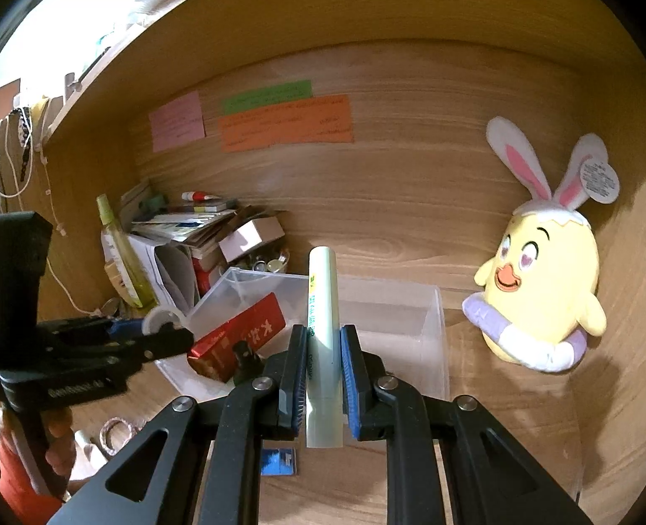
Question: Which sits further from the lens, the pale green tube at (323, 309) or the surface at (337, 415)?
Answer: pale green tube at (323, 309)

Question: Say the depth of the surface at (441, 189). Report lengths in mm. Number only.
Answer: 298

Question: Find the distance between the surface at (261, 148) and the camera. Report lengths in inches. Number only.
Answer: 13.7

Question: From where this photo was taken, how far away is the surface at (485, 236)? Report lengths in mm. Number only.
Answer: 304

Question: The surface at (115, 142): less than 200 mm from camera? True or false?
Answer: false

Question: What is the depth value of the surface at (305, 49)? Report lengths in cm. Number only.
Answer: 24.9

